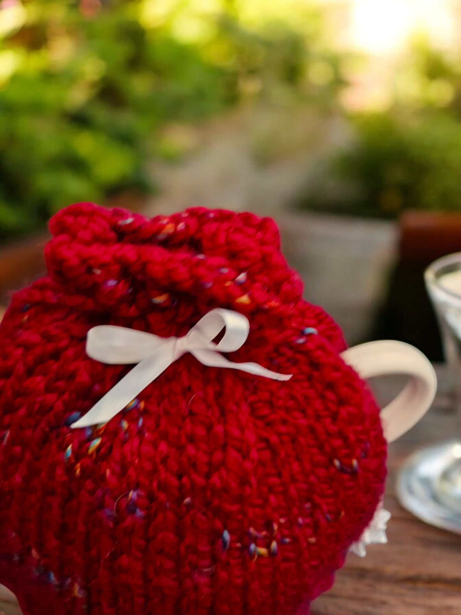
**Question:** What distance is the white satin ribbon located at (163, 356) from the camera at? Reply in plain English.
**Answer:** The white satin ribbon located at (163, 356) is at a depth of 15.7 in.

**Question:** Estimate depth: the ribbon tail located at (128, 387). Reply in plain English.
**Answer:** Relative to the camera, the ribbon tail located at (128, 387) sits at a depth of 15.4 in.

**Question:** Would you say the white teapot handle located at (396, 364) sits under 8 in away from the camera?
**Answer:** No.

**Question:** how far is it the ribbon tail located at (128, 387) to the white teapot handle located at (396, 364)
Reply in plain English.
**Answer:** Going straight from the ribbon tail located at (128, 387) to the white teapot handle located at (396, 364) covers 5.2 in.

